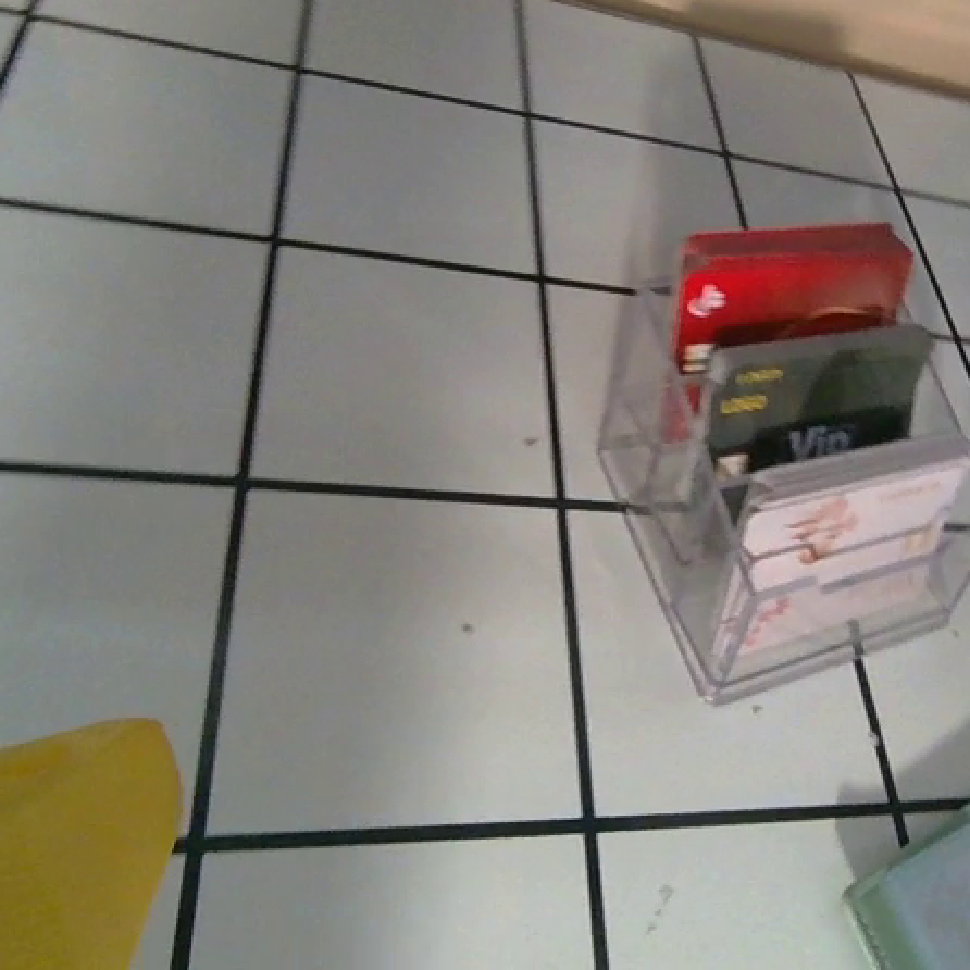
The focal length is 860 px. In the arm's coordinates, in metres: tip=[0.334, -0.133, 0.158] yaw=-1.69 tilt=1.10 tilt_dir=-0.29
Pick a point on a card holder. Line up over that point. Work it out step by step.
Card holder: at (884, 590)
Where the gripper would land: (403, 923)
Error right in the picture ≈ 0.142 m
Error up in the picture ≈ 0.101 m
Picture right, in the arm's axes = (cos(yaw), sin(yaw)) = (cos(-1.69), sin(-1.69)) = (-0.119, -0.993)
Picture up, in the arm's axes = (-sin(yaw), cos(yaw)) = (0.993, -0.119)
Move = error right × picture right + error up × picture up = 0.142 × (-0.119, -0.993) + 0.101 × (0.993, -0.119) = (0.083, -0.153) m
Target = tip + move = (0.334, -0.133) + (0.083, -0.153) = (0.417, -0.286) m
Length of the move = √(0.083² + (-0.153)²) = 0.174 m
Lined up to begin with (within 0.02 m)? 0.174 ≥ 0.02, so no
